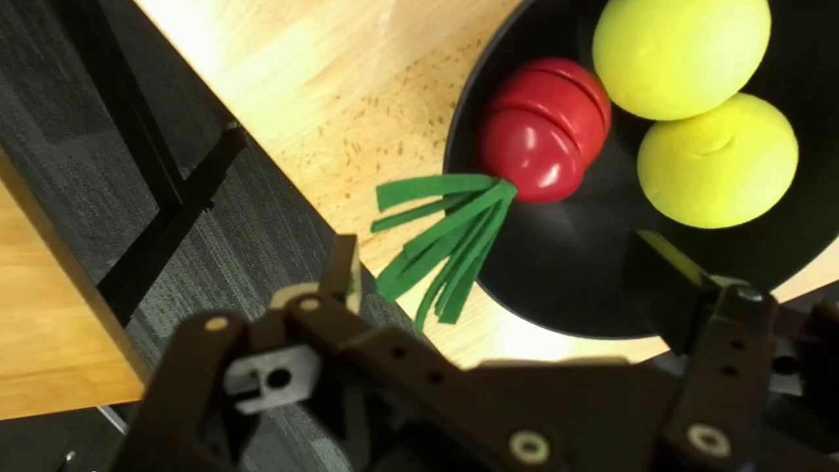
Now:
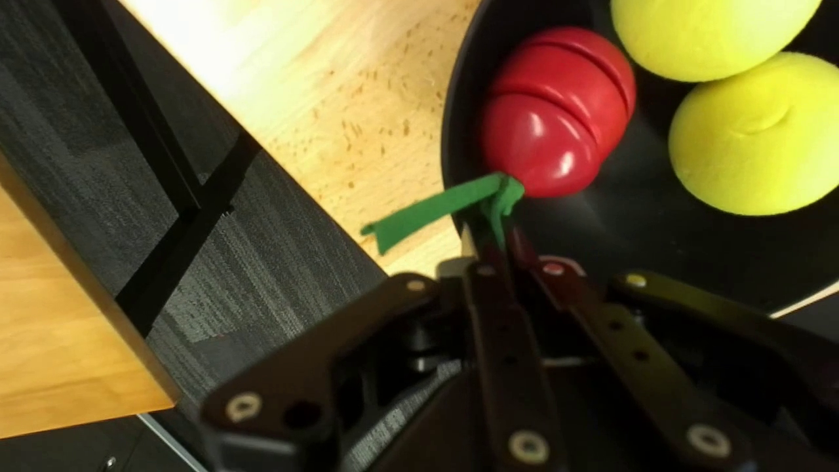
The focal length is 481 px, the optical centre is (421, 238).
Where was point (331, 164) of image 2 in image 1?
[332, 176]
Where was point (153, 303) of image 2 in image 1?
[133, 295]
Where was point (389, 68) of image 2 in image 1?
[389, 97]
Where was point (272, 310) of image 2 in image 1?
[244, 308]
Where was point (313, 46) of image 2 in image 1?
[323, 75]
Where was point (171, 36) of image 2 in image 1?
[198, 58]
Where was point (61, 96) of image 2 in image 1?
[40, 83]
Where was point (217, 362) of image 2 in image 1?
hidden
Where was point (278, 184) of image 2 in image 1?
[258, 182]
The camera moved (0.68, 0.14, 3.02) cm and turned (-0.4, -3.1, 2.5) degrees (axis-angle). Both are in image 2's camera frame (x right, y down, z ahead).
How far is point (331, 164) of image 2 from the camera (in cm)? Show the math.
In image 1: (332, 176)
Lens distortion: small
Corrected for the turn = (332, 176) rotated by (0.4, 3.1, -2.5) degrees = (356, 176)
Parallax in x = 356 - 331 = 25 px
Pixels from centre = 356 - 421 = -65 px
Depth = (focal length * move right - pixels from centre * move ahead) / parallax = (481 * 0.68 - (-65) * 3.02) / 25 = (327.08 - (-196.3)) / 25 = 523.38 / 25 = 20.9 cm
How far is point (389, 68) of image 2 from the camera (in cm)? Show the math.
In image 1: (389, 97)
Lens distortion: small
Corrected for the turn = (389, 97) rotated by (0.4, 3.1, -2.5) degrees = (409, 95)
Parallax in y = 95 - 68 = 27 px
Pixels from centre = 95 - 238 = -143 px
Depth = (focal length * move down - pixels from centre * move ahead) / parallax = (481 * 0.14 - (-143) * 3.02) / 27 = (67.34 - (-431.86)) / 27 = 499.2 / 27 = 18.5 cm
